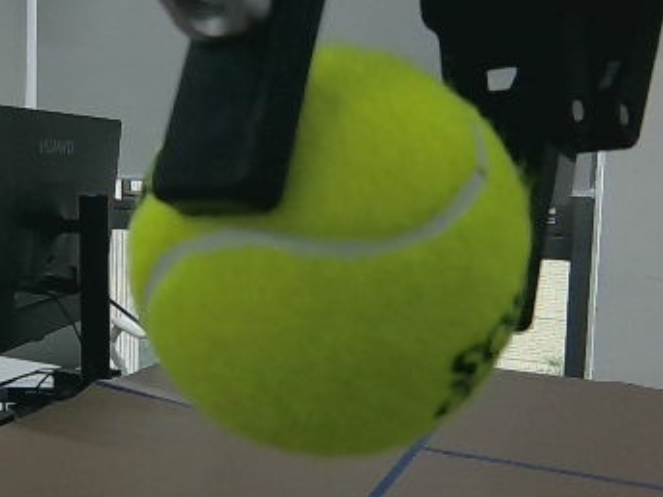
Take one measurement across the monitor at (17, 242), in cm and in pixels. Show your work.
Actual size ~ 30.7 cm
Opposite edges: (12, 346), (25, 108)
Size in pixels = sqrt((25 - 12)**2 + (346 - 108)**2) = 238 px
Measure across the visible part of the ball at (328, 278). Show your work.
Actual size ~ 6.0 cm
Opposite edges: (189, 398), (495, 136)
Size in pixels = sqrt((495 - 189)**2 + (398 - 136)**2) = 403 px
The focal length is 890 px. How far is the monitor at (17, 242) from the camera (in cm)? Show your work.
Distance = focal length * actual size / size in pixels = 890 * 30.7 / 238 = 114.8 cm
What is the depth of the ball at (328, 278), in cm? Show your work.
Distance = focal length * actual size / size in pixels = 890 * 6.0 / 403 = 13.3 cm
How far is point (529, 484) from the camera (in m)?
0.817
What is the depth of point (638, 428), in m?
0.986
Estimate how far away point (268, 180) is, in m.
0.120
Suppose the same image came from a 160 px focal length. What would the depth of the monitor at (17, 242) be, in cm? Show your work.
Distance = focal length * actual size / size in pixels = 160 * 30.7 / 238 = 20.6 cm
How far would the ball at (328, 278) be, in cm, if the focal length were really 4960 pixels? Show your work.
Distance = focal length * actual size / size in pixels = 4960 * 6.0 / 403 = 73.8 cm
